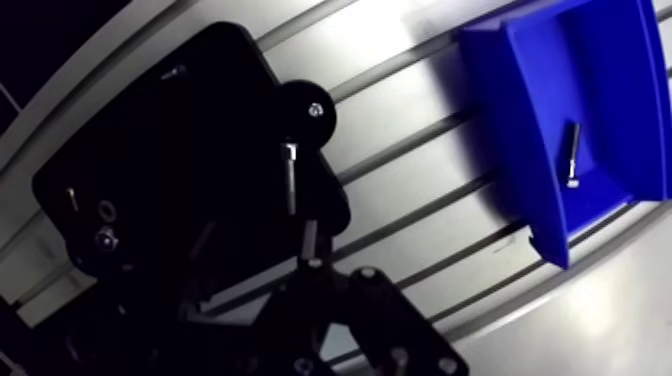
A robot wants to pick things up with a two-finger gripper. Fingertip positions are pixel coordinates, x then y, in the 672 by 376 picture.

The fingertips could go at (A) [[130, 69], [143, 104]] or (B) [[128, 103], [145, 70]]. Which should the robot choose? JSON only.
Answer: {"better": "A", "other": "too_narrow"}

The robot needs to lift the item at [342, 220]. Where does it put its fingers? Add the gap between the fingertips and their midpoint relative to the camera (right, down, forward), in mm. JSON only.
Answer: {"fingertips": [[126, 63], [142, 115]], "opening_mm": 35, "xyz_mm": [-124, -68, 211]}

